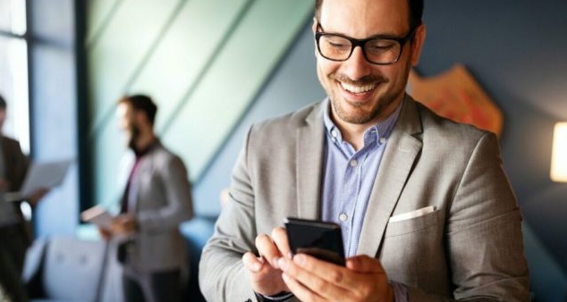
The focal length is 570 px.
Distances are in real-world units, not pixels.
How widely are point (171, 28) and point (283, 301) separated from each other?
13.4ft

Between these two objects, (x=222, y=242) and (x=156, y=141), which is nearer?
(x=222, y=242)

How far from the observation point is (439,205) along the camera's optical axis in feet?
3.85

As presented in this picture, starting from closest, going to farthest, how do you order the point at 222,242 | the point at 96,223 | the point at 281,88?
the point at 222,242, the point at 96,223, the point at 281,88

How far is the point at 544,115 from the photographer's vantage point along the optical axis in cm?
389

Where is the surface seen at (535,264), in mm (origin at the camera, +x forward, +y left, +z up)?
(3913, -1713, -770)

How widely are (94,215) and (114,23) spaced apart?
7.51 feet

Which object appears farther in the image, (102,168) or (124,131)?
(102,168)

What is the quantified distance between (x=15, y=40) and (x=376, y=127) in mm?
4632

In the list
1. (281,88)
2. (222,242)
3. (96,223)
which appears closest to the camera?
(222,242)

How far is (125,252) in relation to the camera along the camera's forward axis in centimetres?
357

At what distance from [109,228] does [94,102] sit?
2005 mm

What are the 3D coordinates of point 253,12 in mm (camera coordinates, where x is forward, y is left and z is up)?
(4662, 243, 1118)

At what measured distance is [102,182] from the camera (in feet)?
17.2

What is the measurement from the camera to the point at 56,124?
16.8 ft

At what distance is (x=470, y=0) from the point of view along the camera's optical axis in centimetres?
404

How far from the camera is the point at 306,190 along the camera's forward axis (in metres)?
1.30

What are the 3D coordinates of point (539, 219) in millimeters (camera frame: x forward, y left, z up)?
(3911, -1740, -465)

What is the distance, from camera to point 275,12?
15.0 feet

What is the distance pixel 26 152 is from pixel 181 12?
190 cm

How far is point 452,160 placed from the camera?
1.19 metres

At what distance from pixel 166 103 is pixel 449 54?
92.9 inches

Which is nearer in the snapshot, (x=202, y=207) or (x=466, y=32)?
(x=466, y=32)
